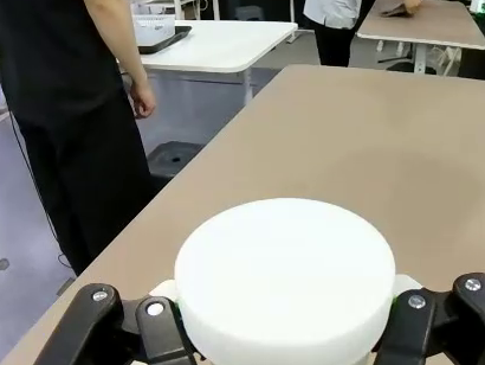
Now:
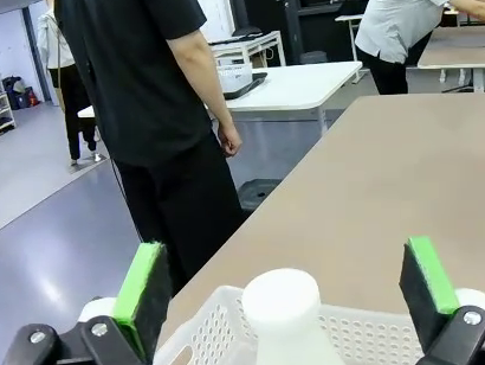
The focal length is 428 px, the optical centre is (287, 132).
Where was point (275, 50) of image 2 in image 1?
[209, 1]
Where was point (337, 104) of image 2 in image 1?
[273, 64]
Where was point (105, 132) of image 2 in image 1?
[5, 84]
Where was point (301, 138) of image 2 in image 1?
[227, 101]
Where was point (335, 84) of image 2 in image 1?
[265, 47]
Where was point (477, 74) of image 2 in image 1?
[420, 49]
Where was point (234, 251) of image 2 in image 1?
[120, 261]
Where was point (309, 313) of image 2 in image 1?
out of view
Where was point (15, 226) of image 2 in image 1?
out of view
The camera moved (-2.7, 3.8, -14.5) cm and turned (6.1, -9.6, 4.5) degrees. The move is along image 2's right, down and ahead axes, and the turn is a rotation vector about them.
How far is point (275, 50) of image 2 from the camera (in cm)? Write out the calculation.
Match in image 1: (209, 1)
Lens distortion: too large to triangulate
Depth ≈ 498.1 cm
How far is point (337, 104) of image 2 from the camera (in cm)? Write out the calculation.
Match in image 1: (273, 64)
Lens distortion: small
Without the rotation = (273, 64) rotated by (-6.1, 9.6, -4.5) degrees = (341, 108)
Shift in x = 341 - 337 = 4 px, too small to triangulate
Depth ≈ 421.4 cm
